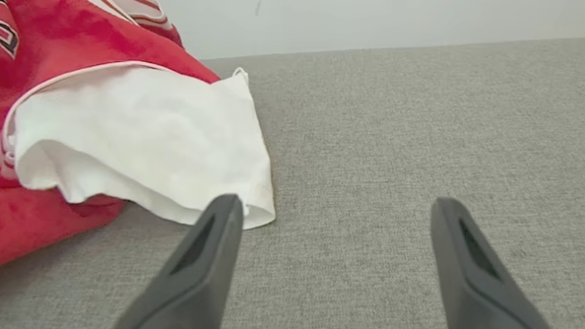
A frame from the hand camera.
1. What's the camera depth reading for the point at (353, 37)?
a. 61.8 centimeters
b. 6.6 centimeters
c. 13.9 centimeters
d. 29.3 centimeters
a
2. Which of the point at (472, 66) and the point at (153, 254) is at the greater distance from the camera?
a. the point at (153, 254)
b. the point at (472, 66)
b
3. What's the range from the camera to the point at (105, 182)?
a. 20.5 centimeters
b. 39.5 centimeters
a
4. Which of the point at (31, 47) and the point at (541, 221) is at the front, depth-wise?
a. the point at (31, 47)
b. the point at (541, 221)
b
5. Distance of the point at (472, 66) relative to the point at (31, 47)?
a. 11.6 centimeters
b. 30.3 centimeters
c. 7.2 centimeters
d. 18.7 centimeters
b
